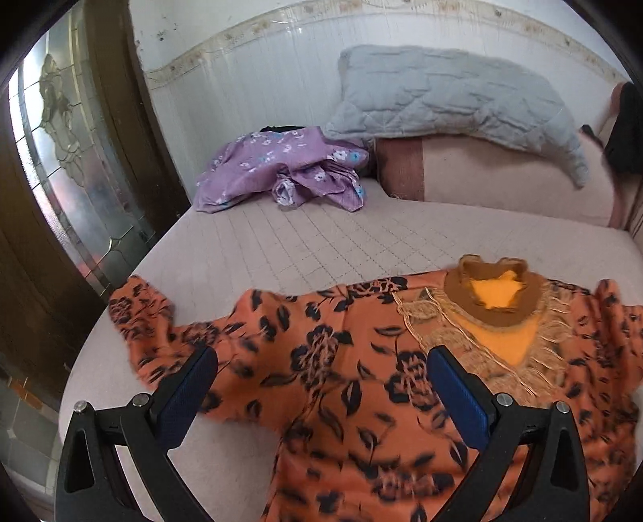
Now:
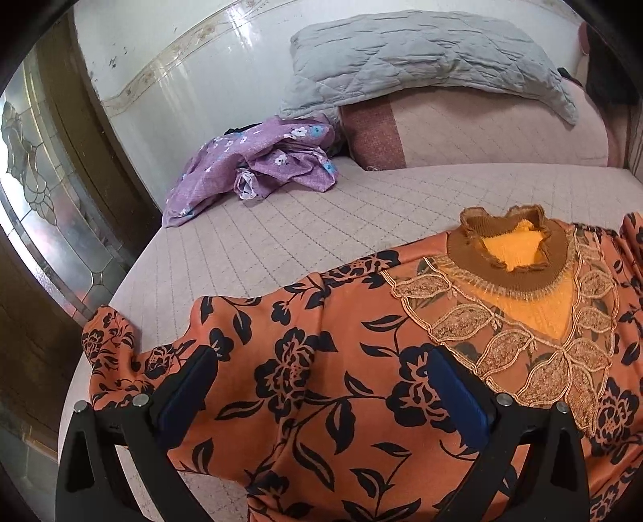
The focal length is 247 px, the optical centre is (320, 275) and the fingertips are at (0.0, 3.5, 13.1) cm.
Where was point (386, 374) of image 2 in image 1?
[386, 367]
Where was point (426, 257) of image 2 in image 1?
[427, 287]
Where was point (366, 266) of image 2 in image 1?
[382, 286]
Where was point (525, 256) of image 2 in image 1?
[502, 300]
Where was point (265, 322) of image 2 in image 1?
[300, 316]
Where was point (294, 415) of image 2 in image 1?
[320, 387]
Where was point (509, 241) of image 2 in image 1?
[493, 286]
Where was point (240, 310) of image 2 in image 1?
[282, 304]
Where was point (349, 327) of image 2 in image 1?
[364, 330]
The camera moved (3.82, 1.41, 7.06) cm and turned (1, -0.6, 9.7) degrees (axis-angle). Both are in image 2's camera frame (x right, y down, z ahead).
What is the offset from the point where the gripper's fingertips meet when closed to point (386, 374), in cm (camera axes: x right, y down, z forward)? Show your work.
Match in image 1: (386, 367)
Lens distortion: too large to triangulate
Depth ≈ 16.0 cm
Right of the camera ≈ 4.6 cm
Down from the camera ≈ 7.0 cm
Offset = (right, down, depth) − fingertips = (4.6, 7.0, 16.0) − (0.0, 3.5, 13.1) = (4.6, 3.5, 2.9) cm
Between the fingers? no
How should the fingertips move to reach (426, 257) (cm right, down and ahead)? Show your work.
Match in image 1: (427, 287)
Lens distortion: small
With the camera's turn undone = (427, 287) rotated by (-1, 0.6, -9.7) degrees = (431, 273)
Disparity in y = 273 − 257 = 16 px
Pixels from centre = 273 − 275 = -2 px
Depth = (focal length × move down − pixels from centre × move ahead) / disparity = (247 × 1.41 − (-2) × 7.06) / 16 = (348.27 − (-14.12)) / 16 = 362.39 / 16 = 22.6 cm
Right of the camera ≈ 10.4 cm
Down from the camera ≈ -1.8 cm
Offset = (right, down, depth) − fingertips = (10.4, -1.8, 22.6) − (0.0, 3.5, 13.1) = (10.4, -5.3, 9.5) cm
Between the fingers? no
